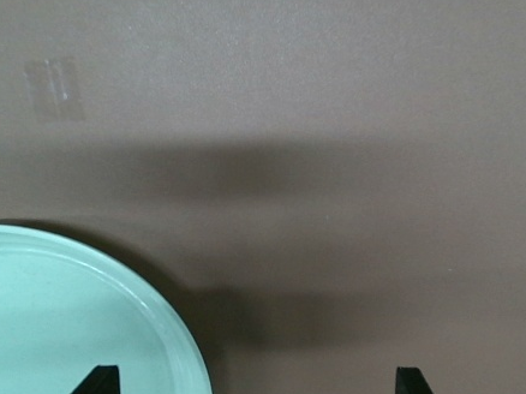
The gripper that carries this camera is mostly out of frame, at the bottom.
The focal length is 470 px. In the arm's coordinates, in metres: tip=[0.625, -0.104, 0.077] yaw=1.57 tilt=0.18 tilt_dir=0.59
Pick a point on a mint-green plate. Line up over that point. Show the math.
Mint-green plate: pixel (13, 310)
Where the gripper would land: (252, 283)
Error right in the picture ~ -0.120 m
Error up in the picture ~ -0.006 m
Picture right, in the arm's axes = (cos(yaw), sin(yaw)) = (cos(1.57), sin(1.57)) = (0.001, 1.000)
Picture up, in the arm's axes = (-sin(yaw), cos(yaw)) = (-1.000, 0.001)
Move = error right * picture right + error up * picture up = -0.120 * (0.001, 1.000) + (-0.006) * (-1.000, 0.001) = (0.006, -0.120) m
Goal = tip + move = (0.625, -0.104) + (0.006, -0.120) = (0.631, -0.224) m
Length of the move = sqrt(0.006**2 + (-0.120)**2) = 0.120 m
Lined up already (within 0.02 m)? 0.120 >= 0.02, so no
